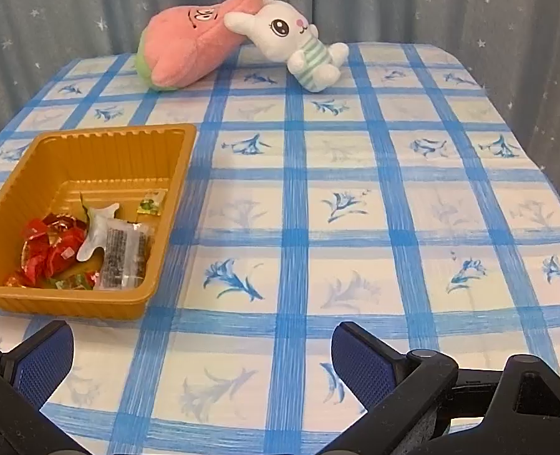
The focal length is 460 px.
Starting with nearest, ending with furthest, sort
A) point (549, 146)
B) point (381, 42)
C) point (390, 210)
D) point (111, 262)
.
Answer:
point (111, 262) → point (390, 210) → point (381, 42) → point (549, 146)

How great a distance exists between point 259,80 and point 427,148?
32.0 cm

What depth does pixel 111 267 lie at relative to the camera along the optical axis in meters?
0.416

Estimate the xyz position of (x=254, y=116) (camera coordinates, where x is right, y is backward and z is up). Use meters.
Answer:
(-0.036, -0.676, 0.163)

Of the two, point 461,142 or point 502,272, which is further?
point 461,142

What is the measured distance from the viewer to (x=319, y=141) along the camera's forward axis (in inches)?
24.47

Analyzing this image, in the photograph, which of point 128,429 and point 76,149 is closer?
point 128,429

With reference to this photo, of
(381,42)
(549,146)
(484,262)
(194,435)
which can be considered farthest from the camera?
(549,146)

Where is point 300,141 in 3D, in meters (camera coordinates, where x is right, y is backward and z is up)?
(0.029, -0.620, 0.115)

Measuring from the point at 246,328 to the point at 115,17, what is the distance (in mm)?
799

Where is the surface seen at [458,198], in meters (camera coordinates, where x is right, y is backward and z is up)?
(0.215, -0.531, 0.033)

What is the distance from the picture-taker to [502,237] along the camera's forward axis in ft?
1.575

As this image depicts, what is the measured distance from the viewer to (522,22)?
86.1 centimetres

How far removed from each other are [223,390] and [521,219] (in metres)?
0.385

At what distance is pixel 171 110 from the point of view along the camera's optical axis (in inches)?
27.64

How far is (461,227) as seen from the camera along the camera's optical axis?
19.47 inches

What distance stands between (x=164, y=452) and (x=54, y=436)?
30.0cm

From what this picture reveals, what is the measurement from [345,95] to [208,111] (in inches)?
8.60

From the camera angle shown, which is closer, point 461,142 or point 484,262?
point 484,262

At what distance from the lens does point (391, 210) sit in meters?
0.517

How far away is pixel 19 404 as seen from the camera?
0.065 metres

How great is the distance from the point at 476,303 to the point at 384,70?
20.08 inches

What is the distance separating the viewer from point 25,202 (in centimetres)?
48.8
